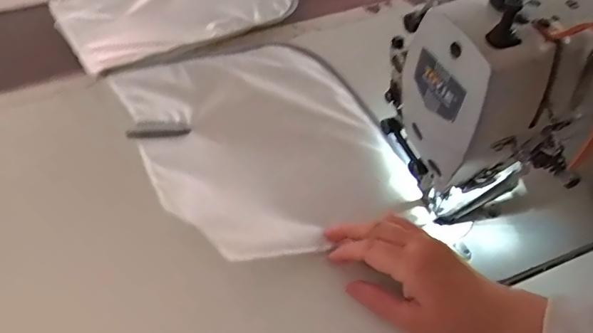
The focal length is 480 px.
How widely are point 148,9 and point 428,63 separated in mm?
428

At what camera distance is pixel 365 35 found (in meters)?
0.593

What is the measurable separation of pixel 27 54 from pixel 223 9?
24.3 centimetres

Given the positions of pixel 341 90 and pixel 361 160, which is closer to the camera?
pixel 361 160

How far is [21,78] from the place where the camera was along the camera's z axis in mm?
566

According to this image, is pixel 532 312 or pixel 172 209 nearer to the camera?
pixel 532 312

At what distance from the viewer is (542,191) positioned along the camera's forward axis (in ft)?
1.538

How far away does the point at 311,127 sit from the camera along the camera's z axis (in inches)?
19.88

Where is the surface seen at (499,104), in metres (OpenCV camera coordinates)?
(0.128, -0.039, 0.301)

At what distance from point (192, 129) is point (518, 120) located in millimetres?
313

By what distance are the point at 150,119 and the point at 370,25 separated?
0.998 ft

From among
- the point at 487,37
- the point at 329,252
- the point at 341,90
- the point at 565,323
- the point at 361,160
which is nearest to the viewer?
the point at 487,37

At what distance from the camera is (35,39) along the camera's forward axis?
22.77 inches

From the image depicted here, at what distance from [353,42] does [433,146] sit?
28.1 centimetres

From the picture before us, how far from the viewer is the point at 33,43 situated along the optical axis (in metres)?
0.578

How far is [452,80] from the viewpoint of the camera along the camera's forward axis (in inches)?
11.69

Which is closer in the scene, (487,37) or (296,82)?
(487,37)

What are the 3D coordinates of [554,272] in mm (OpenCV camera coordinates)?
(226, 93, 417)

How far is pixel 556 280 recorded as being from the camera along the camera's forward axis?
1.361 feet

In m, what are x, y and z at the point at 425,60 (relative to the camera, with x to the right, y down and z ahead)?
(0.086, -0.072, 0.320)

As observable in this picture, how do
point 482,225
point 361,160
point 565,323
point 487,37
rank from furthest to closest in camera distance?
point 361,160 > point 482,225 > point 565,323 > point 487,37

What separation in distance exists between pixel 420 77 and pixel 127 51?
36.3 cm

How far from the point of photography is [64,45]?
0.575m
